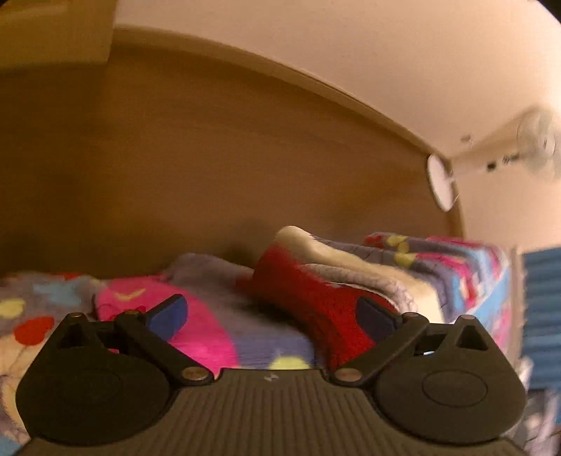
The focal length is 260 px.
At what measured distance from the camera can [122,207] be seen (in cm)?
52.2

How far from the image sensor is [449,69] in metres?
0.730

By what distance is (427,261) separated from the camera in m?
0.350

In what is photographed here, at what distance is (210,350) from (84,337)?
8.3cm

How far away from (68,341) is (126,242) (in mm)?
514

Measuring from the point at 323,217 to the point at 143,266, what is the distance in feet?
1.888

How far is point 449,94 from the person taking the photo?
0.897 metres

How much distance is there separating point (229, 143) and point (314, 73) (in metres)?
0.476

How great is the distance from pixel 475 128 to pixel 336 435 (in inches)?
70.58

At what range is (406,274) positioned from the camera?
0.319 m

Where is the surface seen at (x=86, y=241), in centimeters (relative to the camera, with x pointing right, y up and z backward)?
(-40.7, -1.7, -46.3)

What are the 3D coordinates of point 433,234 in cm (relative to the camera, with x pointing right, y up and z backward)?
(94.8, -0.3, -133.8)

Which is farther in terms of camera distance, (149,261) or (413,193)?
(413,193)

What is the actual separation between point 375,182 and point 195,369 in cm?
114.1

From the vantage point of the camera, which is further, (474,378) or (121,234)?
(121,234)

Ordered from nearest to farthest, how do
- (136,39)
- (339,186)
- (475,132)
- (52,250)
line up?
(52,250) → (136,39) → (339,186) → (475,132)

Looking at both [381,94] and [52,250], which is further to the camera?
[381,94]

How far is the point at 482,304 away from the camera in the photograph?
1.464 ft

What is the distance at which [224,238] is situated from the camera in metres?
0.654

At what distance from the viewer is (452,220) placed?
1.572m

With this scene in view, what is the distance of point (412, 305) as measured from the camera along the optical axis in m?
0.245

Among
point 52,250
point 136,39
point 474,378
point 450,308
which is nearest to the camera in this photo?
point 474,378

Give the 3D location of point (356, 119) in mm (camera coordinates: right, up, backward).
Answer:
(384, 529, -1082)
